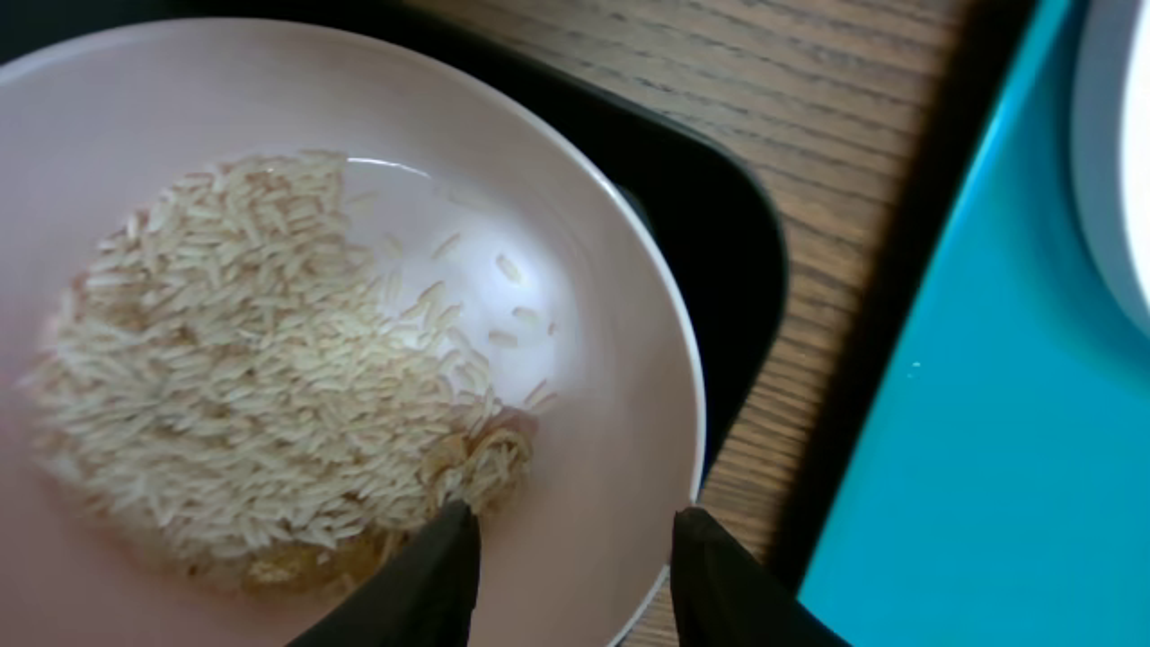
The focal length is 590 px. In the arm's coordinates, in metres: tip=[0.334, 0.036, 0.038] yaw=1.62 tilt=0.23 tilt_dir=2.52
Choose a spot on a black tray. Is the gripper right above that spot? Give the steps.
Black tray: at (701, 200)
Where the gripper would land: (552, 449)
Gap right in the picture ≈ 0.035 m
Gap up in the picture ≈ 0.049 m
Picture right, in the arm's axes = (cos(yaw), sin(yaw)) = (cos(1.62), sin(1.62)) = (-0.049, 0.999)
Picture up, in the arm's axes = (-sin(yaw), cos(yaw)) = (-0.999, -0.049)
Move = gap right × picture right + gap up × picture up = 0.035 × (-0.049, 0.999) + 0.049 × (-0.999, -0.049) = (-0.051, 0.033) m
Target = tip + move = (0.334, 0.036) + (-0.051, 0.033) = (0.283, 0.069) m
Length of the move = √((-0.051)² + 0.033²) = 0.061 m
Lined up (within 0.02 m)? 0.061 ≥ 0.02, so no
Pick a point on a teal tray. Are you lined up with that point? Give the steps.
Teal tray: at (983, 547)
Where the gripper would land: (552, 449)
Gap right in the picture ≈ 0.133 m
Gap up in the picture ≈ -0.053 m
Picture right, in the arm's axes = (cos(yaw), sin(yaw)) = (cos(1.62), sin(1.62)) = (-0.049, 0.999)
Picture up, in the arm's axes = (-sin(yaw), cos(yaw)) = (-0.999, -0.049)
Move = gap right × picture right + gap up × picture up = 0.133 × (-0.049, 0.999) + (-0.053) × (-0.999, -0.049) = (0.046, 0.135) m
Target = tip + move = (0.334, 0.036) + (0.046, 0.135) = (0.380, 0.171) m
Length of the move = √(0.046² + 0.135²) = 0.143 m
Lined up (within 0.02 m)? 0.143 ≥ 0.02, so no
